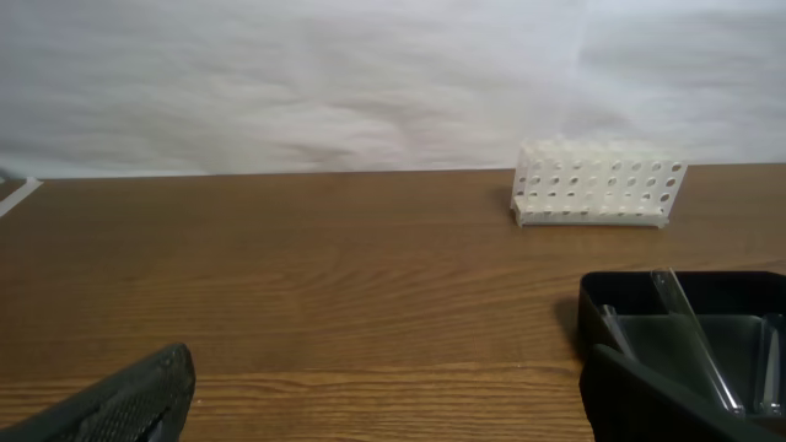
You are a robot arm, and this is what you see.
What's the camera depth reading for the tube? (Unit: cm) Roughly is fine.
32

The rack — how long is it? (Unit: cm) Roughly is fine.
19

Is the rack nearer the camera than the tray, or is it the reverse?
tray

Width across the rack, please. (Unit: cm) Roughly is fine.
10

